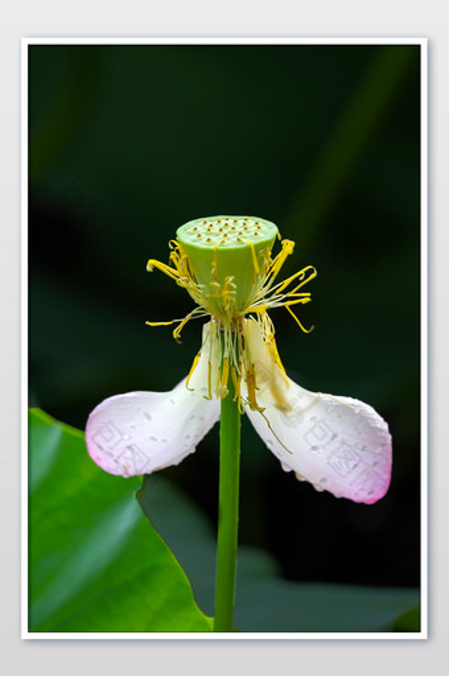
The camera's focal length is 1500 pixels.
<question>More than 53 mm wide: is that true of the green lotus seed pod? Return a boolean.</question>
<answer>false</answer>
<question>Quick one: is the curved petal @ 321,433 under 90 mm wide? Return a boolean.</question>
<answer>true</answer>
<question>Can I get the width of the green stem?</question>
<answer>7 mm</answer>
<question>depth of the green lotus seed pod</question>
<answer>561 mm</answer>
